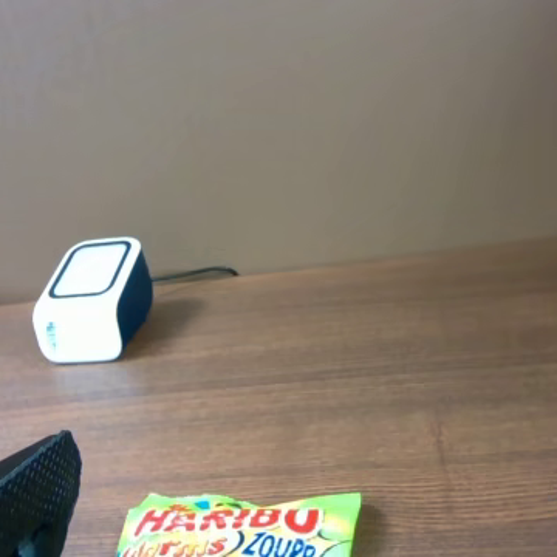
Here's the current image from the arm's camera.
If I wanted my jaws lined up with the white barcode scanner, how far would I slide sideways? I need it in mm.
218mm to the left.

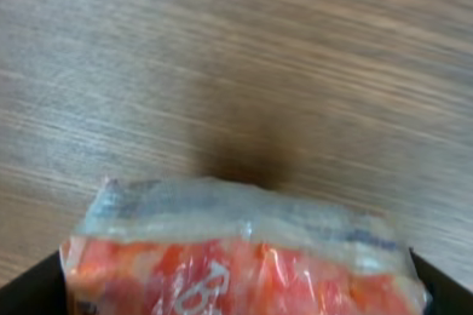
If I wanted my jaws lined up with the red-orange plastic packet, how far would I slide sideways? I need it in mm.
6mm to the left.

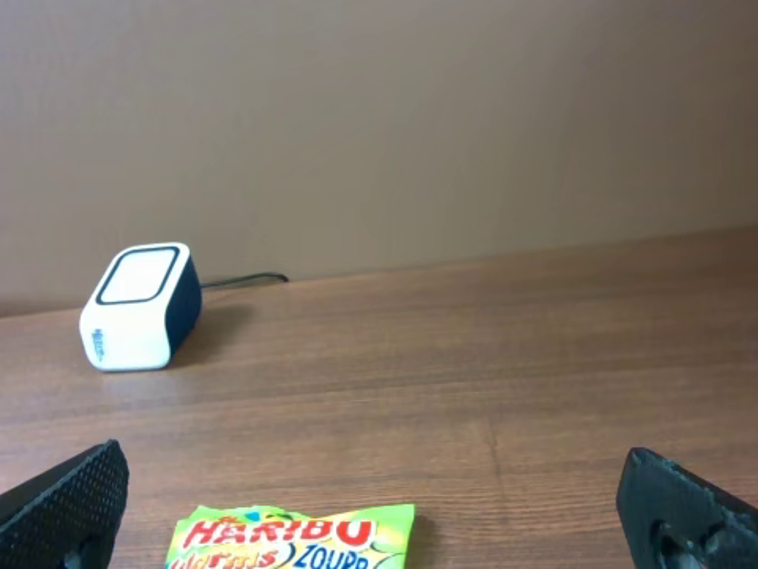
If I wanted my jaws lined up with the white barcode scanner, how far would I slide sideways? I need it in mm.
218mm to the left.

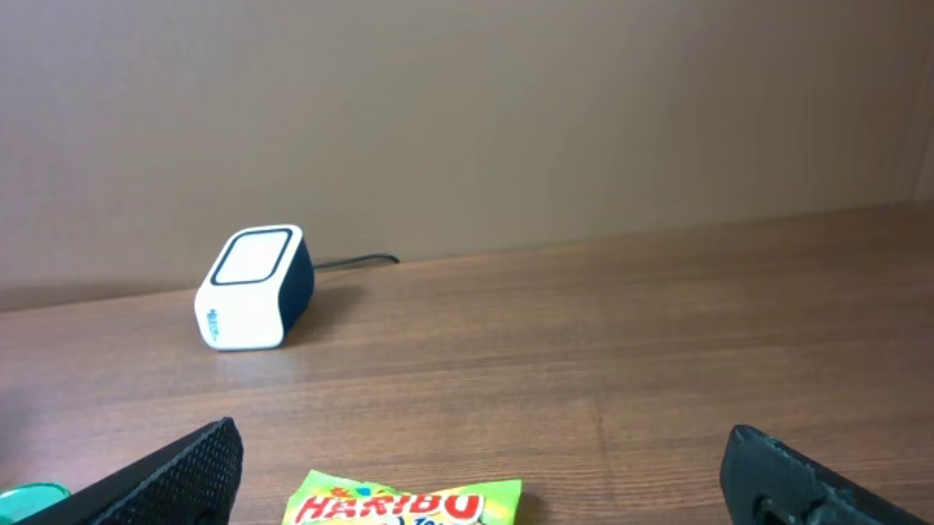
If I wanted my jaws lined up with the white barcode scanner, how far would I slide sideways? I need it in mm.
218mm to the left.

